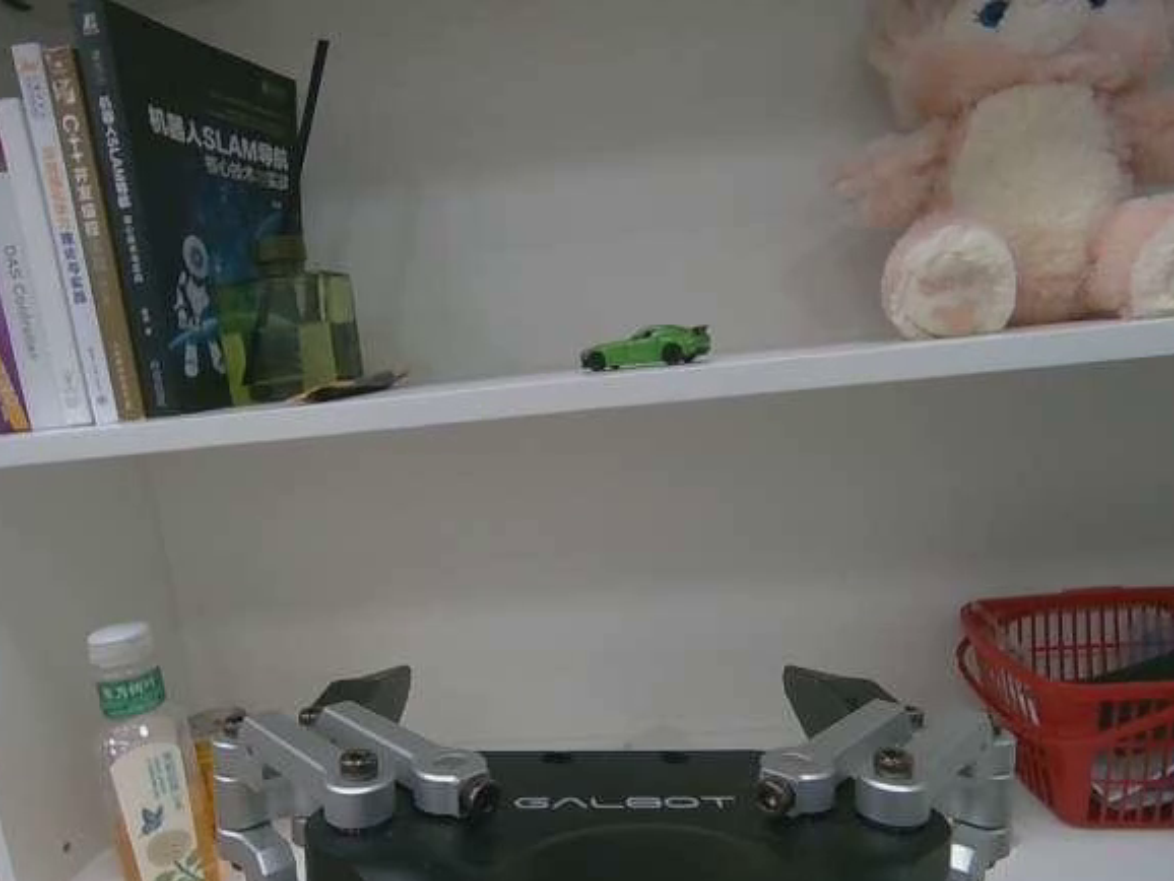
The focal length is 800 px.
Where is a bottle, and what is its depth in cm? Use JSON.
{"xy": [149, 794], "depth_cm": 54.5}
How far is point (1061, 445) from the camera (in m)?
0.652
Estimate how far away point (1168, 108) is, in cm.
49.3
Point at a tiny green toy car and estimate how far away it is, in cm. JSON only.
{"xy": [644, 350], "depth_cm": 48.9}
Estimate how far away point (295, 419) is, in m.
0.468
